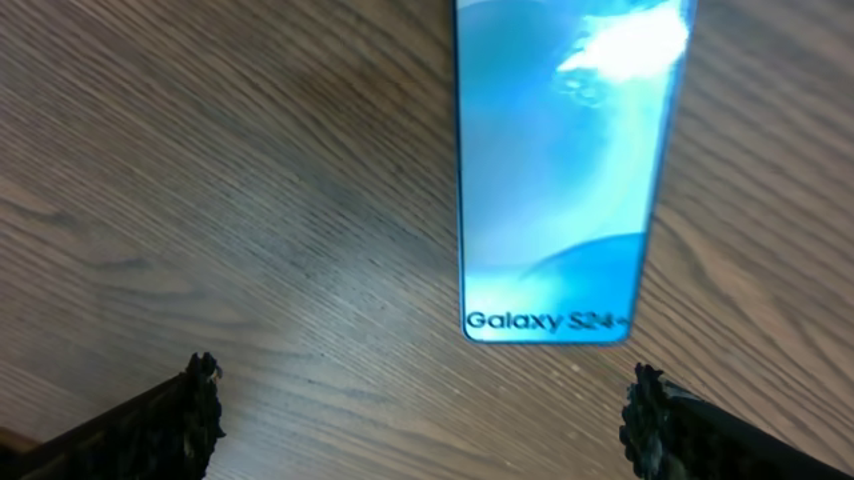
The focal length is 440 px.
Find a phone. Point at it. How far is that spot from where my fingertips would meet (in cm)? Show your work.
Where the fingertips would meet: pixel (423, 394), depth ≈ 9.5 cm
Phone: pixel (561, 172), depth ≈ 16.5 cm
Forward = object depth − fingertip depth = 16.5 − 9.5 = 7.0 cm
Right of the fingertips ≈ 5.1 cm
Down from the fingertips ≈ -6.0 cm
Total distance = √(forward² + right² + down²) = √(7.0² + 5.1² + (-6.0)²) = 10.5 cm
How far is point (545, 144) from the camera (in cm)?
16.1
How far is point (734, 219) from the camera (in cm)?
17.6
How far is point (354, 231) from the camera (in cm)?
19.3
